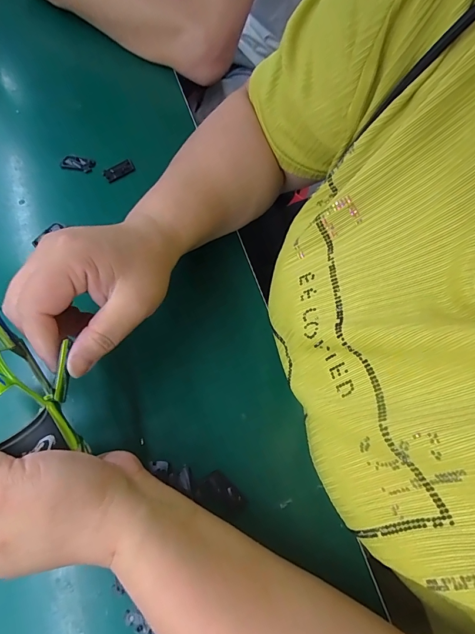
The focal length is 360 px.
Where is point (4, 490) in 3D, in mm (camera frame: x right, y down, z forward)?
(-115, 86, 164)

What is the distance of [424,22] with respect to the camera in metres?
0.20

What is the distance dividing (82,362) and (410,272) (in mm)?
199

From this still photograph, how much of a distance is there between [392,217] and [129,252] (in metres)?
0.16

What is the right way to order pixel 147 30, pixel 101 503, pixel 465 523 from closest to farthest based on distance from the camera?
pixel 465 523
pixel 101 503
pixel 147 30

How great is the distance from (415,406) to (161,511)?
0.14m

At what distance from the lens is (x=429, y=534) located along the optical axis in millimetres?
161

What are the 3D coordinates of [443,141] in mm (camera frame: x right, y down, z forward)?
(102, -86, 197)

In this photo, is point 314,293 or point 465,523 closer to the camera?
point 465,523

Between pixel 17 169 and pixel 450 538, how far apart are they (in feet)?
1.54

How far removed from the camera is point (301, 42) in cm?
27.4

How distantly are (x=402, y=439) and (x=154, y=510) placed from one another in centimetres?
13.2

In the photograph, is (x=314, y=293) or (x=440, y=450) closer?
(x=440, y=450)

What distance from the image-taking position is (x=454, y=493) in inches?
6.20

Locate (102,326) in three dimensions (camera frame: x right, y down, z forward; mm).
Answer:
(-86, 8, 222)

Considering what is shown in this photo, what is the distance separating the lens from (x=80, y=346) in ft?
0.71

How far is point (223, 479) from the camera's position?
266mm

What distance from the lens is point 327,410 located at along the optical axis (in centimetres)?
21.0

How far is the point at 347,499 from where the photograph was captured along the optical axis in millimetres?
198

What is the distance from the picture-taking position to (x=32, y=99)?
17.34 inches

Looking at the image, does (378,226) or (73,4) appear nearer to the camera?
(378,226)

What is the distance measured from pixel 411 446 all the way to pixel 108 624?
221 mm

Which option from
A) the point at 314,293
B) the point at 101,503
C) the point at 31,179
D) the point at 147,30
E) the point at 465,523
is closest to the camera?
the point at 465,523
